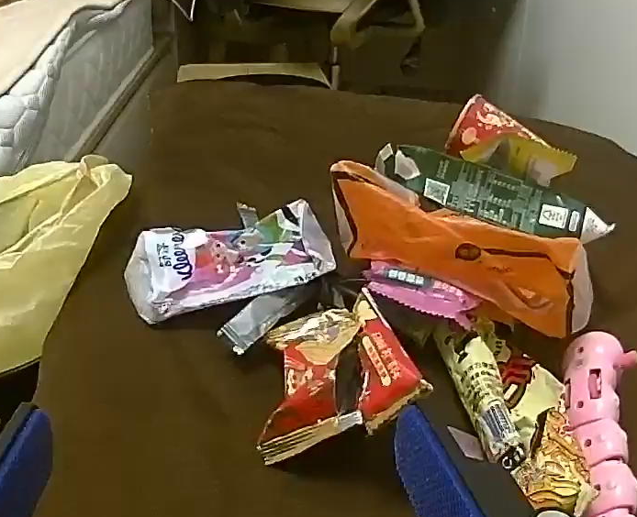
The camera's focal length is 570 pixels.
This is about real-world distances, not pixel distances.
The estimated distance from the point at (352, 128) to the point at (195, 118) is 141 millimeters.
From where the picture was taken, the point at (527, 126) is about 575 millimeters away.
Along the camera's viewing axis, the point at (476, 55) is 1625 millimeters out.
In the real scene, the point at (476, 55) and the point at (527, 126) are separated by 1183 millimeters, point to point.
